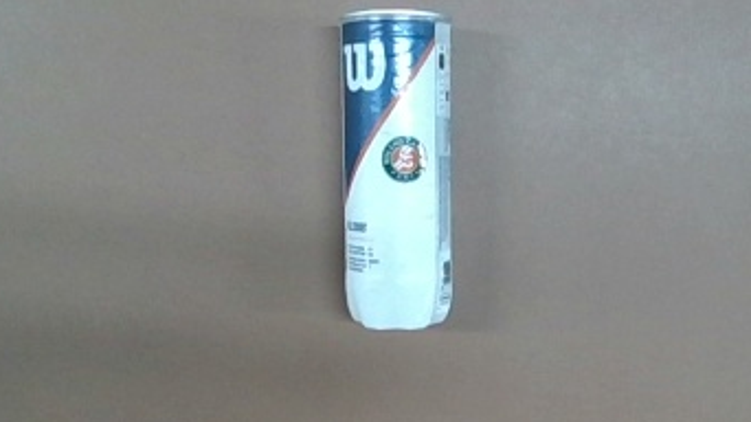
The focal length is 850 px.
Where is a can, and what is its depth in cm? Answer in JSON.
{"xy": [396, 51], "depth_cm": 54.0}
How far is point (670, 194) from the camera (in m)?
0.632
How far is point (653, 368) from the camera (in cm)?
65.5
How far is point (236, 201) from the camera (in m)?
0.629
